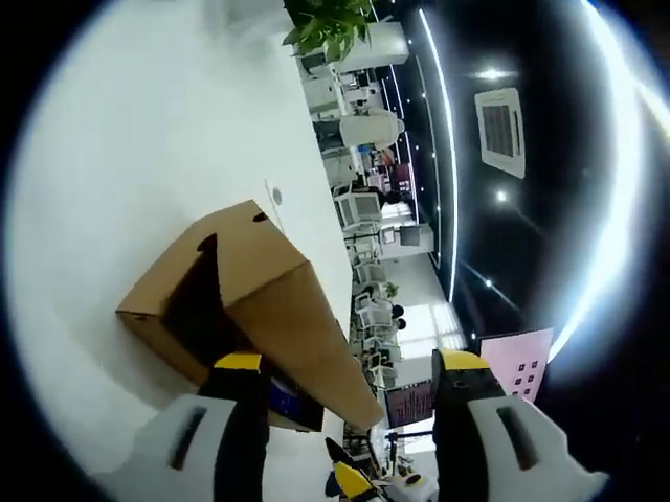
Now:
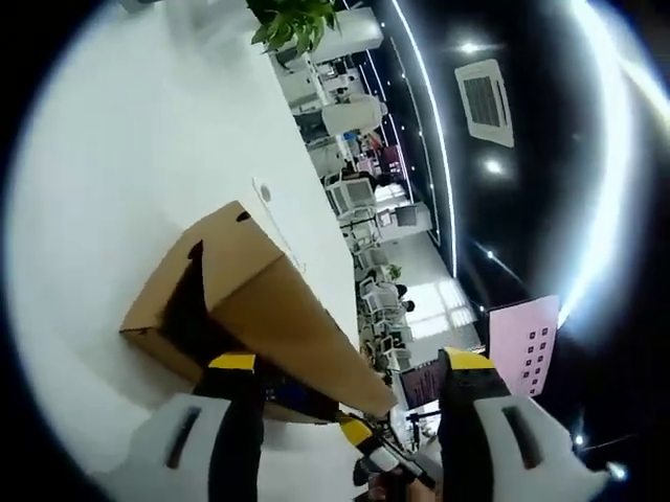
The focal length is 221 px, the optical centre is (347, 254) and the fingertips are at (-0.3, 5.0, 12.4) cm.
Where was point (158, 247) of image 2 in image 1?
[167, 232]
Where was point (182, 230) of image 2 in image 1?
[192, 221]
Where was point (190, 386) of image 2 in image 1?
[188, 381]
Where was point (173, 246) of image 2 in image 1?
[181, 235]
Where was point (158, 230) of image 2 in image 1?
[167, 218]
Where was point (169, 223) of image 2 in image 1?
[178, 212]
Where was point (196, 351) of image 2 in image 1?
[196, 346]
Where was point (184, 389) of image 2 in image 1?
[184, 385]
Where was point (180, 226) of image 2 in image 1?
[189, 216]
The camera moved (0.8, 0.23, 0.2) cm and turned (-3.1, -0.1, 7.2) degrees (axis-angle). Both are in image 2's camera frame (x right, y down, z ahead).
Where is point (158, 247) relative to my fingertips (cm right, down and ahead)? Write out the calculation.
In image 1: (167, 232)
Lens distortion: too large to triangulate
Estimated depth ≈ 17.1 cm
Right of the camera ≈ -20.1 cm
Down from the camera ≈ -0.8 cm
From the fingertips = (right, down, depth) − fingertips = (-20.1, -0.8, 17.1) − (-0.3, 5.0, 12.4) = (-19.8, -5.8, 4.7) cm
Would the fingertips close on that exact spot? no
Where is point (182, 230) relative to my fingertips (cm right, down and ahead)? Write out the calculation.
In image 1: (192, 221)
Lens distortion: too large to triangulate
Estimated depth ≈ 21.1 cm
Right of the camera ≈ -19.9 cm
Down from the camera ≈ -2.9 cm
From the fingertips = (right, down, depth) − fingertips = (-19.9, -2.9, 21.1) − (-0.3, 5.0, 12.4) = (-19.6, -7.9, 8.7) cm
Would the fingertips close on that exact spot? no
